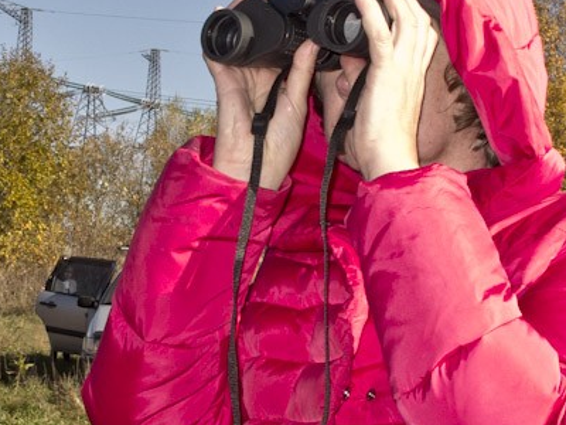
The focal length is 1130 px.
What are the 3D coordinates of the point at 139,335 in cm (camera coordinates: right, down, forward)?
(-21, 18, 165)

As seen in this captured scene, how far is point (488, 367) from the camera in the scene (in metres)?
1.25

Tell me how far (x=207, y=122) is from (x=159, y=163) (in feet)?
16.0

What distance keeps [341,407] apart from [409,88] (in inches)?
16.7

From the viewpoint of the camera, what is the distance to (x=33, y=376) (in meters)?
12.0

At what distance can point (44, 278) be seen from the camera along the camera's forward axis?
25455mm

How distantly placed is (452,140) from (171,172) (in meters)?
0.40

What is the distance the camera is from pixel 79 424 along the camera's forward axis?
9479mm

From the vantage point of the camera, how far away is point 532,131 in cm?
151

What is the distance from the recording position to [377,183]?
1.35m

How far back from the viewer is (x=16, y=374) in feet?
39.4

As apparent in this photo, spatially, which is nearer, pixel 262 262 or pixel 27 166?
pixel 262 262

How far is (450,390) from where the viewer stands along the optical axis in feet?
4.13

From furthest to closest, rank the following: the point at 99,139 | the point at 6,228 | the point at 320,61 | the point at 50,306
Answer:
the point at 99,139, the point at 6,228, the point at 50,306, the point at 320,61

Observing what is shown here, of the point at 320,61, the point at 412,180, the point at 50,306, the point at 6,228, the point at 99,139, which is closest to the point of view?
the point at 412,180

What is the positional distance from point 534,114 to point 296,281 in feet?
1.32

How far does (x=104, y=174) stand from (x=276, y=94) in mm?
44948

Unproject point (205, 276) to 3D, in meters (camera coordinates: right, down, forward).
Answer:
(-0.11, 0.09, 1.64)

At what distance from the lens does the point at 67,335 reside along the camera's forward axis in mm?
13222

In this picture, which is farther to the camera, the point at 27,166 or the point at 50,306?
the point at 27,166

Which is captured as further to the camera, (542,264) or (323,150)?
(323,150)

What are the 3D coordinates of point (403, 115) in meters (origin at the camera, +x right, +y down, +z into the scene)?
(0.15, -0.12, 1.37)

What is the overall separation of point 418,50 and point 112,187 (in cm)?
4564
